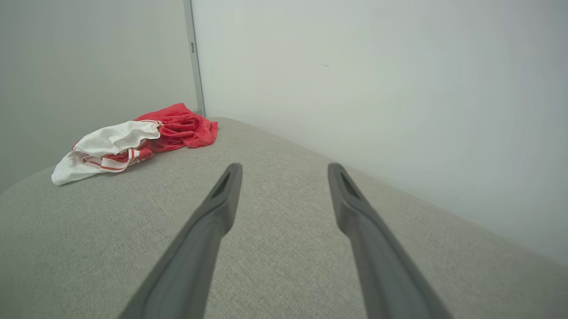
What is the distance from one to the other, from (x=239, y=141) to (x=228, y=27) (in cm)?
48.9

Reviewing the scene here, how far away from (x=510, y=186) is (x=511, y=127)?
0.116 metres

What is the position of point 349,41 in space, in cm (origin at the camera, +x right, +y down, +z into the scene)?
(15.8, -26.9, 50.2)

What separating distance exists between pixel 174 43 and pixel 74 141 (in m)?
0.492

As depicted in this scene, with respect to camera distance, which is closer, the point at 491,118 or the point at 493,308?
the point at 493,308

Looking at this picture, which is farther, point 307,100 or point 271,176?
point 307,100

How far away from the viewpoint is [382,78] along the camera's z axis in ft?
1.580

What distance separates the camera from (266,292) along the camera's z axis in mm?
215

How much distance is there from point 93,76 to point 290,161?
2.379ft

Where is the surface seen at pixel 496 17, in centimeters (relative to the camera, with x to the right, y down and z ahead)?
(35.6, -23.2, 33.5)

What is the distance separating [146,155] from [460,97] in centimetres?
59.8

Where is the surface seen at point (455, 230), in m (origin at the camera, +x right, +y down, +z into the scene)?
(0.255, 0.109, 0.309)

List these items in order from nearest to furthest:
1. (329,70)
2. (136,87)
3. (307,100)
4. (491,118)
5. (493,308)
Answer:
(493,308)
(491,118)
(329,70)
(307,100)
(136,87)

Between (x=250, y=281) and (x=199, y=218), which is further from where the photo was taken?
(x=250, y=281)

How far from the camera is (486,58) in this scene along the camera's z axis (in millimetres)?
360

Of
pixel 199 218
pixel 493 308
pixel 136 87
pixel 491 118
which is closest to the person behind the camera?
pixel 199 218

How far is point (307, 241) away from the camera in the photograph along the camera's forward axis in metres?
0.268

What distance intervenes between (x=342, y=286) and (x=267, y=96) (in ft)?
2.044

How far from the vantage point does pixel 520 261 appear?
0.874 feet

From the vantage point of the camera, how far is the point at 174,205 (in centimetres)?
30.7

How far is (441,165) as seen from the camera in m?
0.462

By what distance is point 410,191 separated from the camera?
520 millimetres

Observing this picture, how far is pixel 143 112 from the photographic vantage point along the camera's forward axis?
83.7 centimetres
